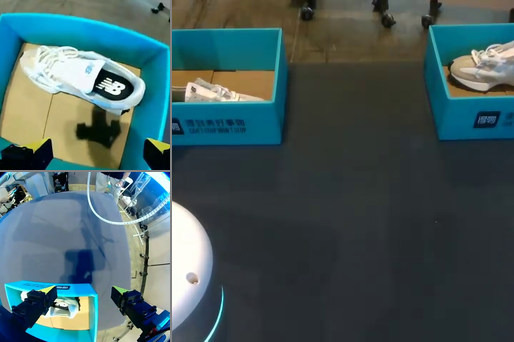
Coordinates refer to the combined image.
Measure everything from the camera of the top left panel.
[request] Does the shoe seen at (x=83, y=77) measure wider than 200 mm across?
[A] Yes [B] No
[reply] B
